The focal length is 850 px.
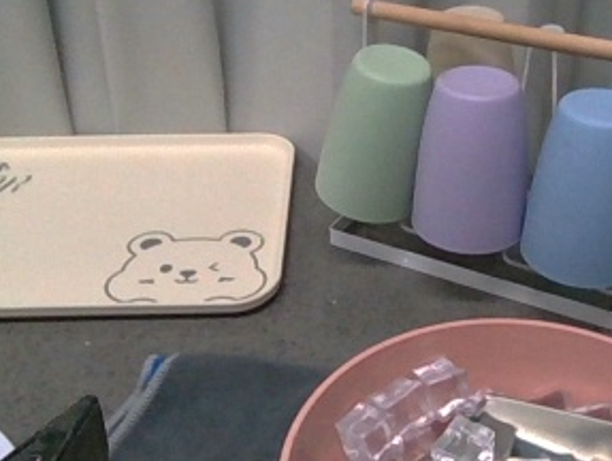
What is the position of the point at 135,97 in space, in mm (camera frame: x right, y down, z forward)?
(-157, -124, 801)

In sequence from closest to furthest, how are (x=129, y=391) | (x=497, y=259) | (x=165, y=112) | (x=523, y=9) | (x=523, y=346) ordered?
(x=523, y=346) → (x=129, y=391) → (x=497, y=259) → (x=523, y=9) → (x=165, y=112)

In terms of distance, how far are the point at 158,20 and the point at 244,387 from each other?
379mm

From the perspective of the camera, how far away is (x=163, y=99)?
31.64 inches

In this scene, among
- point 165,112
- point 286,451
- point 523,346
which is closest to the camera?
point 286,451

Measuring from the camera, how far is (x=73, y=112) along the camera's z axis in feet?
2.730

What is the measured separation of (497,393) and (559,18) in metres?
0.445

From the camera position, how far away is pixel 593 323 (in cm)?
57.3

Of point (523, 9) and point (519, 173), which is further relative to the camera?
point (523, 9)

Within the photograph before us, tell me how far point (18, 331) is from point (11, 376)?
4.8 centimetres

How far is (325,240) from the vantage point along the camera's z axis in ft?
2.256

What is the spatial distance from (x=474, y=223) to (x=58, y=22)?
17.46 inches

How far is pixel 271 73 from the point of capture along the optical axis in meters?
0.777

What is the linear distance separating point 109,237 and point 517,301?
324mm

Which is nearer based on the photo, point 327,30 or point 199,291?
point 199,291

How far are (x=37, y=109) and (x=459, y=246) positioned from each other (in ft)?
1.485

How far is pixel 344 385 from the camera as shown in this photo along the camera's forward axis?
39.4 cm

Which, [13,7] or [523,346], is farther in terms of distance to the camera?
[13,7]

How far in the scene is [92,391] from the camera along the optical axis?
0.544 m

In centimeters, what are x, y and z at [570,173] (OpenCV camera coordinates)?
(15.9, -3.4, 50.0)

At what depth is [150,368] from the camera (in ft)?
1.746

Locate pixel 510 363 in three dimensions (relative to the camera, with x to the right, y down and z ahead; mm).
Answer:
(103, 67, 421)

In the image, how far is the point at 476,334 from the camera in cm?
42.0
